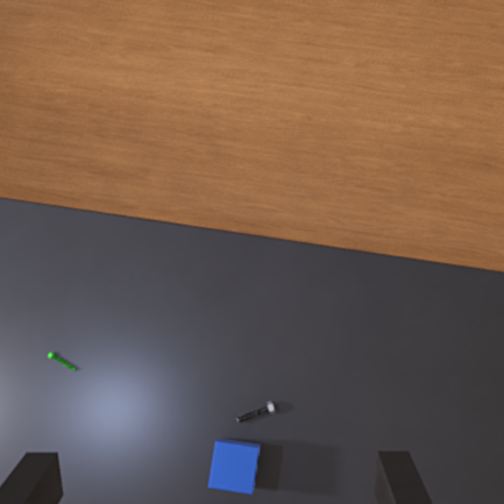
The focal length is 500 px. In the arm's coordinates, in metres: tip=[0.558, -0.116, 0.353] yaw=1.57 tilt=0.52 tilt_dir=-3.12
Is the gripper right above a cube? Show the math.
Cube: pixel (234, 466)
Spot straight below the gripper: (256, 427)
Gap right in the picture ≈ -0.016 m
Gap up in the picture ≈ -0.028 m
Picture right, in the arm's axes = (cos(yaw), sin(yaw)) = (cos(1.57), sin(1.57)) = (0.001, 1.000)
Picture up, in the arm's axes = (-sin(yaw), cos(yaw)) = (-1.000, 0.001)
Move = gap right * picture right + gap up * picture up = -0.016 * (0.001, 1.000) + (-0.028) * (-1.000, 0.001) = (0.028, -0.016) m
Target = tip + move = (0.558, -0.116) + (0.028, -0.016) = (0.586, -0.132) m
Length of the move = sqrt(0.028^2 + (-0.016)^2) = 0.032 m
Lined up (within 0.02 m)? 0.032 >= 0.02, so no
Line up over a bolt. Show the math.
Bolt: pixel (256, 412)
Spot straight below the gripper: (256, 427)
Gap right in the picture ≈ 0.000 m
Gap up in the picture ≈ 0.012 m
Picture right, in the arm's axes = (cos(yaw), sin(yaw)) = (cos(1.57), sin(1.57)) = (0.001, 1.000)
Picture up, in the arm's axes = (-sin(yaw), cos(yaw)) = (-1.000, 0.001)
Move = gap right * picture right + gap up * picture up = 0.000 * (0.001, 1.000) + 0.012 * (-1.000, 0.001) = (-0.012, 0.000) m
Target = tip + move = (0.558, -0.116) + (-0.012, 0.000) = (0.546, -0.116) m
Length of the move = sqrt((-0.012)^2 + 0.000^2) = 0.012 m
Lined up to begin with (within 0.02 m)? 0.012 < 0.02, so yes
